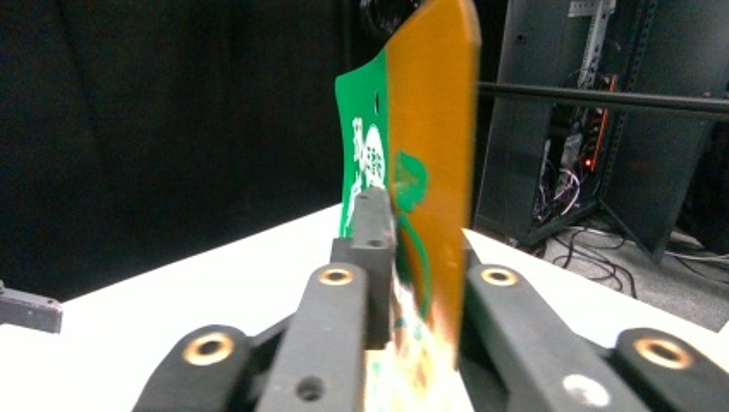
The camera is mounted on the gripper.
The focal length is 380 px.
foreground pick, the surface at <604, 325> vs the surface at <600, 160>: the surface at <604, 325>
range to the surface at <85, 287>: 0.96 metres
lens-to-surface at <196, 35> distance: 0.95 metres
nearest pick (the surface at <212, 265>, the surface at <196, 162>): the surface at <212, 265>
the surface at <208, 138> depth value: 1.05 metres
